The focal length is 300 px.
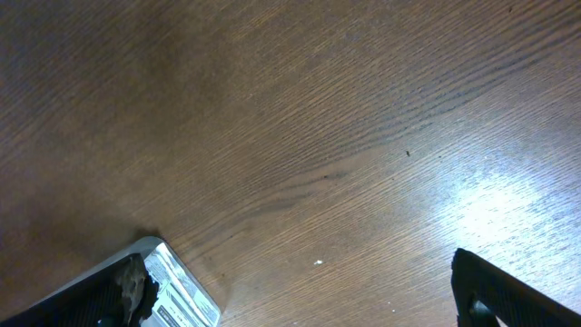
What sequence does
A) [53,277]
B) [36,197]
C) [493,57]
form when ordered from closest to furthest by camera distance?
[493,57]
[36,197]
[53,277]

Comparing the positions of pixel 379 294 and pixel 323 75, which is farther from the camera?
pixel 379 294

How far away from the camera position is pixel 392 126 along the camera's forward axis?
0.23 m

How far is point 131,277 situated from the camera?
0.262ft

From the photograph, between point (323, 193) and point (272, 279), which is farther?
point (272, 279)

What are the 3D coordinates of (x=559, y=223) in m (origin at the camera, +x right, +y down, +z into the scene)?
(0.228, 0.052, 0.245)

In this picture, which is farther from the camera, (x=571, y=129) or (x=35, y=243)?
(x=35, y=243)

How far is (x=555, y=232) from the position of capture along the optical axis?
0.25 metres

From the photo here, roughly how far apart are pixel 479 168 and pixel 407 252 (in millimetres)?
93

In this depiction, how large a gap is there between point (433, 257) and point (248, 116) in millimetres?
204

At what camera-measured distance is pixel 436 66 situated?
0.726ft

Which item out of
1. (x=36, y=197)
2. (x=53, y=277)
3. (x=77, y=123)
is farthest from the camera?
(x=53, y=277)

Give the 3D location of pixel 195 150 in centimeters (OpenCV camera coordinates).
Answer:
(-7.9, -1.0, 25.3)

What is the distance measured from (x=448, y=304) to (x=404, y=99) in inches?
7.72

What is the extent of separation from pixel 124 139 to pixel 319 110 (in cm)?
17.0

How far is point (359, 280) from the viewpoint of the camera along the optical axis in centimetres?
27.3

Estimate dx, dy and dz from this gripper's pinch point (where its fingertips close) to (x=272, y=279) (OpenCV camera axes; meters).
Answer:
(-0.014, 0.077, 0.186)

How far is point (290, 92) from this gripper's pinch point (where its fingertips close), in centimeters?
16.7

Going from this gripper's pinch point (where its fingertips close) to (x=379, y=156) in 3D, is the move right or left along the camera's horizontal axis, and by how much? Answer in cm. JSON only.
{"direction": "right", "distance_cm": 7.5}

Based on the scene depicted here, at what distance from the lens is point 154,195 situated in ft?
0.88

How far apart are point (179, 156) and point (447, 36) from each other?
233 millimetres

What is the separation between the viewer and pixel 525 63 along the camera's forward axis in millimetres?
216

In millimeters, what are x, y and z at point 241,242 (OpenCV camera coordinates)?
(-43, 75, 273)

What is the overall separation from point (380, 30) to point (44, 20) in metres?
0.27

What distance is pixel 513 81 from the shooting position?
0.720ft

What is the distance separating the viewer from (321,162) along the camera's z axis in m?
0.25

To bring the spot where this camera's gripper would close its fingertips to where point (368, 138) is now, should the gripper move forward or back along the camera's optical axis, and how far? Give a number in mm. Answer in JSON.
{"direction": "forward", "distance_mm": 145}
